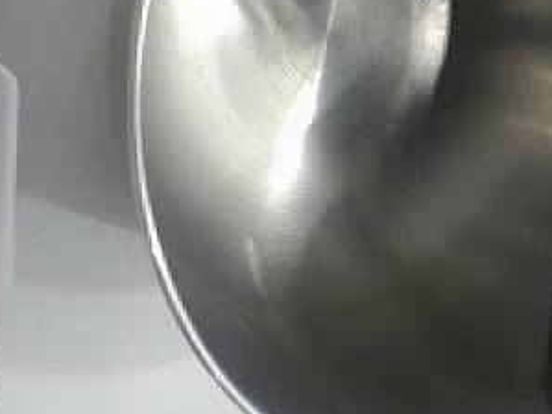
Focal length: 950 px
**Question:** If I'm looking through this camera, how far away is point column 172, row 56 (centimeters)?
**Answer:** 30 centimeters

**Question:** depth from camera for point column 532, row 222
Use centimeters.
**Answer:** 31 centimeters

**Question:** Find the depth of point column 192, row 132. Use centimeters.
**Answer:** 30 centimeters

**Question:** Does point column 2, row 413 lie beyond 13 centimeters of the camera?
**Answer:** yes

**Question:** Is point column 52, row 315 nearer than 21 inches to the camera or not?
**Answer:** yes

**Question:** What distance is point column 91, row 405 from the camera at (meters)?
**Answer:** 0.33 meters

